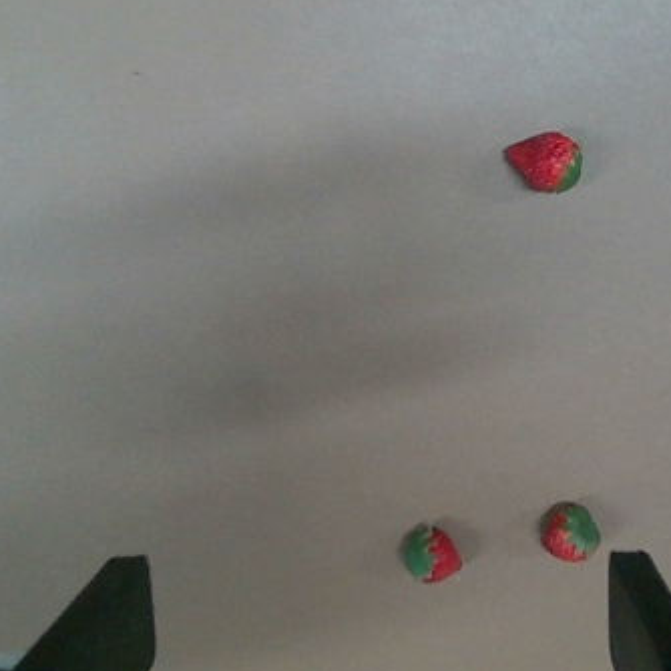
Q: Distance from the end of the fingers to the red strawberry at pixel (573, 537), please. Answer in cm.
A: approximately 32.5 cm
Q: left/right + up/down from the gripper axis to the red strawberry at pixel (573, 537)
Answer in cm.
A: right 9.7 cm; down 12.5 cm
